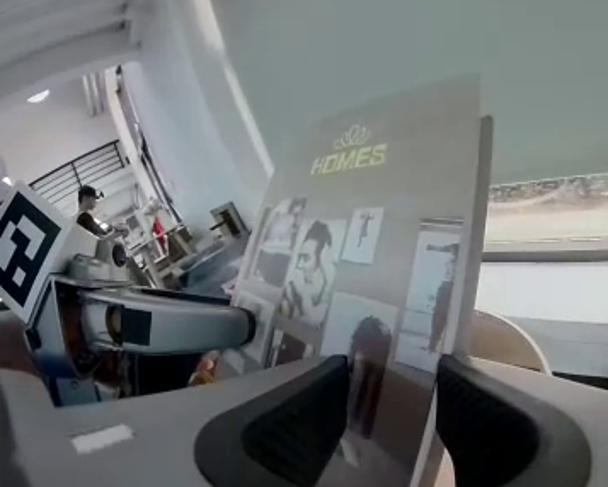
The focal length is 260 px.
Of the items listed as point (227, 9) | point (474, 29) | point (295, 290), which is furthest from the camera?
point (227, 9)

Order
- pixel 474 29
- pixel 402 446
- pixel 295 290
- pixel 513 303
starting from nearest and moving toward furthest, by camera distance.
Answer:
pixel 402 446 → pixel 295 290 → pixel 474 29 → pixel 513 303

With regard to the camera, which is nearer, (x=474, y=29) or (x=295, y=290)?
(x=295, y=290)

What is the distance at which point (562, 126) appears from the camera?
0.403 metres

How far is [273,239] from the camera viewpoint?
0.563ft

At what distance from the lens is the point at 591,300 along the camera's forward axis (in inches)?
17.40

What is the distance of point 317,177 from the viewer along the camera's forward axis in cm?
15.4

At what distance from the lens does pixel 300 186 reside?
0.164 meters

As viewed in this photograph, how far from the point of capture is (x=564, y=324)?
466mm

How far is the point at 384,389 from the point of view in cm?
10.4

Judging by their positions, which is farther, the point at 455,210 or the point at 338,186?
the point at 338,186

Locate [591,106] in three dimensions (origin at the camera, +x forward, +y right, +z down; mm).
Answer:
(320, 673, -345)

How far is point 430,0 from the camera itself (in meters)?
0.499

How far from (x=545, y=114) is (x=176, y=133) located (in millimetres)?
2361

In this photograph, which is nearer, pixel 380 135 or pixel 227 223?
pixel 380 135

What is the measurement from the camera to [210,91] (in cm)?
137.7

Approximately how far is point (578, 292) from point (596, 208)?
1.062 feet

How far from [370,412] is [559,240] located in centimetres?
103.8

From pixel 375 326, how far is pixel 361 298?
14 millimetres

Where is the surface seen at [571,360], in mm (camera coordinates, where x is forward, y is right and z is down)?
(480, 785, 393)

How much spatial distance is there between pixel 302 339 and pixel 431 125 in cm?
13.4

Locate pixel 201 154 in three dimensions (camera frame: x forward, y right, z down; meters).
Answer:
(1.745, -0.715, -0.590)

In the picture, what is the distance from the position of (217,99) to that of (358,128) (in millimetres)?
1558
